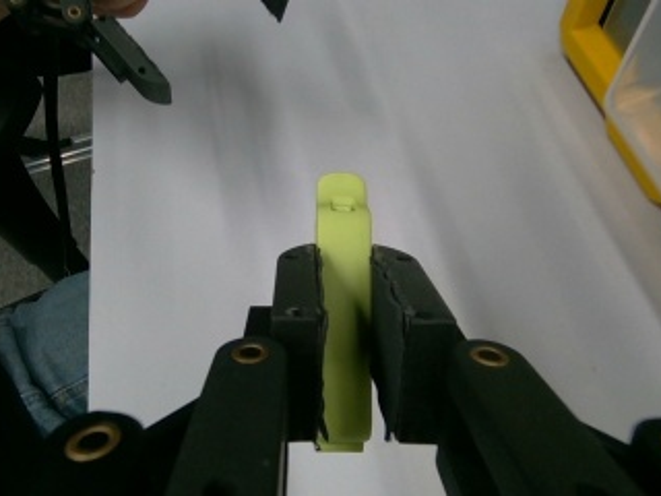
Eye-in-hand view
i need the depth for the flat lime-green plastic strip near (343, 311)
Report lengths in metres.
~0.09 metres

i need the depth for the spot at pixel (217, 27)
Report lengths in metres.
~0.35 metres

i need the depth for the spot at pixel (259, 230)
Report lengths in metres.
~0.27 metres

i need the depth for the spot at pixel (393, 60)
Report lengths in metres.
~0.32 metres

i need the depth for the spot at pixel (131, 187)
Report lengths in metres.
~0.29 metres

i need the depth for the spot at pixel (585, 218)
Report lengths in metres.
~0.25 metres

